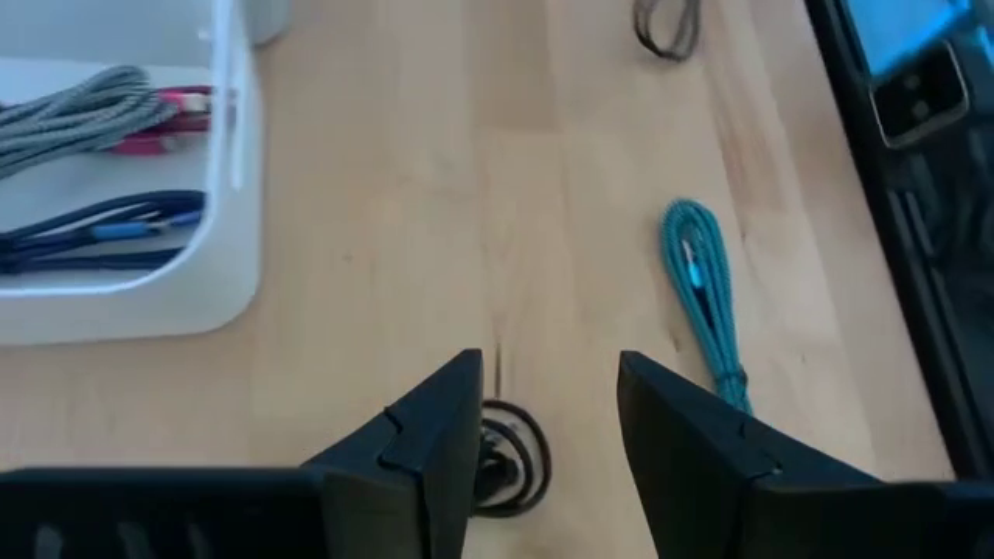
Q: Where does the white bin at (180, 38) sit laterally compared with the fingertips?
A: Approximately 14.6 cm left.
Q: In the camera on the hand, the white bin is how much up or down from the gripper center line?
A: 8.2 cm up in the wrist view.
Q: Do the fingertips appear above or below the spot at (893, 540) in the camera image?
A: The fingertips appear above the spot at (893, 540) in the camera image.
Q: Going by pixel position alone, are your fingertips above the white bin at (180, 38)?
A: No.
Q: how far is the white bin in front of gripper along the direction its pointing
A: 13.5 cm or so.
